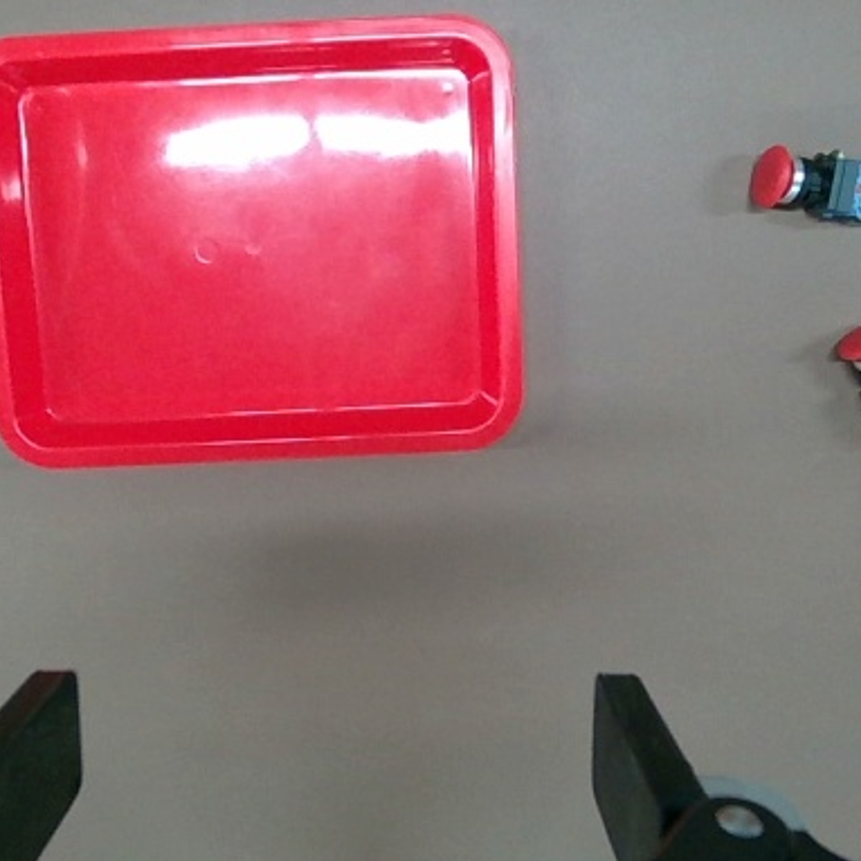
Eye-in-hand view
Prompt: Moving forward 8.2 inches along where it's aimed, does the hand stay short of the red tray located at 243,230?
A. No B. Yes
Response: B.

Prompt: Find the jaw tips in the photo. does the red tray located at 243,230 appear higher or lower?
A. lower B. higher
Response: B.

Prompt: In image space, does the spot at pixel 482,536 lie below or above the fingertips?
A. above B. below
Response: A.

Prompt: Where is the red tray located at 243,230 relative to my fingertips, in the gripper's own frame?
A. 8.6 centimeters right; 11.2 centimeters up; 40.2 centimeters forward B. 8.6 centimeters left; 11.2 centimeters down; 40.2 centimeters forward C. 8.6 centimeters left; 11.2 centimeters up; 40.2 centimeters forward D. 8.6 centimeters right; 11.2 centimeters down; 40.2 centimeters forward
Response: C.

